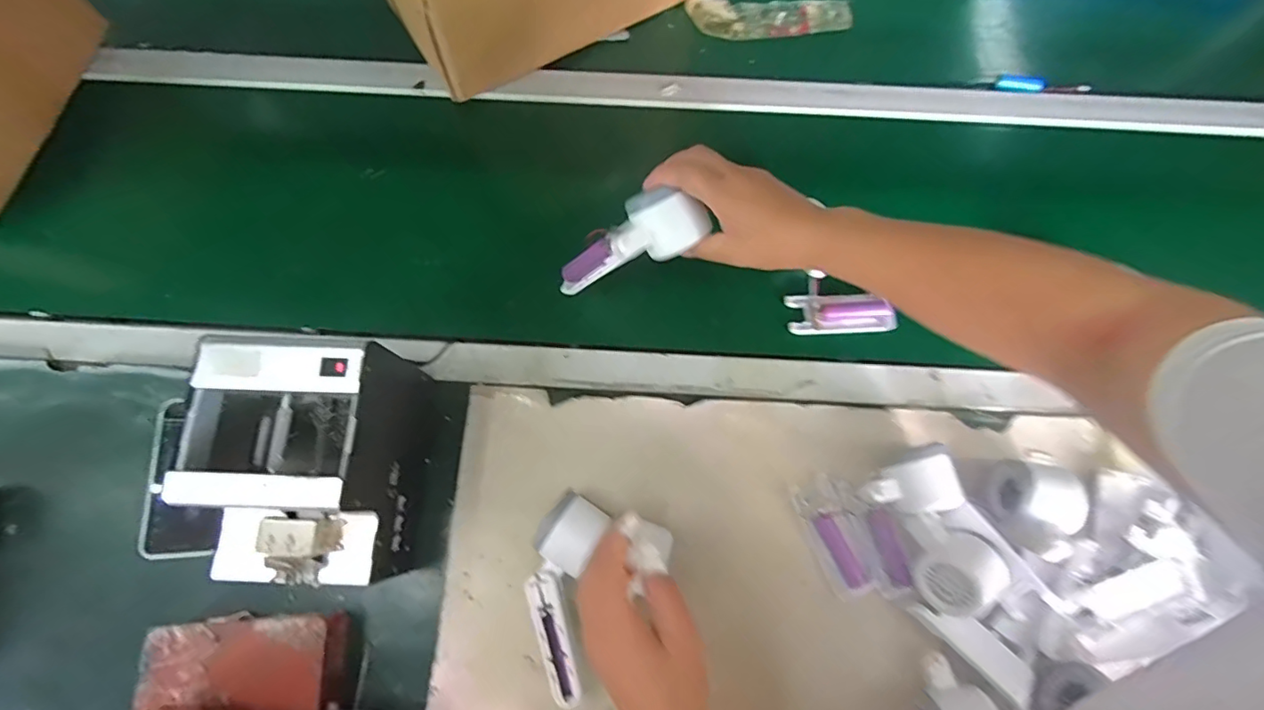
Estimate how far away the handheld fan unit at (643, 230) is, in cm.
46.8
